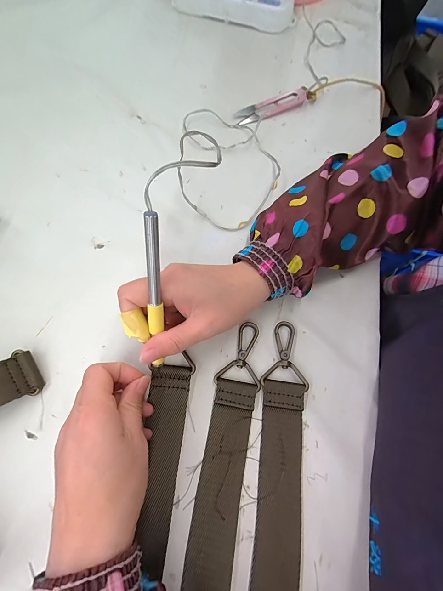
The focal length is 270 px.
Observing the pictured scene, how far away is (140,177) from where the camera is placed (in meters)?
0.33

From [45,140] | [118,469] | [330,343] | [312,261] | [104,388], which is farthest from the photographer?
[45,140]

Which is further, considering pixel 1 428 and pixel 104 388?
pixel 1 428

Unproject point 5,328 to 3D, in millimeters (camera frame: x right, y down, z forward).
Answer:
(-209, 32, 262)

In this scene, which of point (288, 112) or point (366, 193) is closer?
point (366, 193)

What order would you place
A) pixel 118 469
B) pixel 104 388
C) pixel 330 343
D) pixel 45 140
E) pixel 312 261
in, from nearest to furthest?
pixel 118 469 < pixel 104 388 < pixel 312 261 < pixel 330 343 < pixel 45 140

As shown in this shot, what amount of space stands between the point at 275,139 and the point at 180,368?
30.8 cm

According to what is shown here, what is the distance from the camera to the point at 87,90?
0.37 meters

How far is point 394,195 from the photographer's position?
0.23 meters

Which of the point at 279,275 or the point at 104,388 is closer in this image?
the point at 104,388

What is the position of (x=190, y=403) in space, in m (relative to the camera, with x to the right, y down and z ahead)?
(-0.028, 0.097, 0.243)

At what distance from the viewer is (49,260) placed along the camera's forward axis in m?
0.29

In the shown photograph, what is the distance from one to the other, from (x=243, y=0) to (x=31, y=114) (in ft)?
1.19

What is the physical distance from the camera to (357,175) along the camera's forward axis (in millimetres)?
244

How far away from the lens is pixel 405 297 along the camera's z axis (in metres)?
0.26

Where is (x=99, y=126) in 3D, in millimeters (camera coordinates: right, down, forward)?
(-161, -223, 356)

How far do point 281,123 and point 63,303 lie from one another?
13.80 inches

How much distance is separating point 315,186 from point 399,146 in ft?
0.26

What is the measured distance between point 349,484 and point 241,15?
62.8 centimetres

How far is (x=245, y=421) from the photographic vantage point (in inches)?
9.44

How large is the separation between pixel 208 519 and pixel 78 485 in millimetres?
111

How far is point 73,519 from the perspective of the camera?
0.15 m

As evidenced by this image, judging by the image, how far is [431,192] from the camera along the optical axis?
241 millimetres
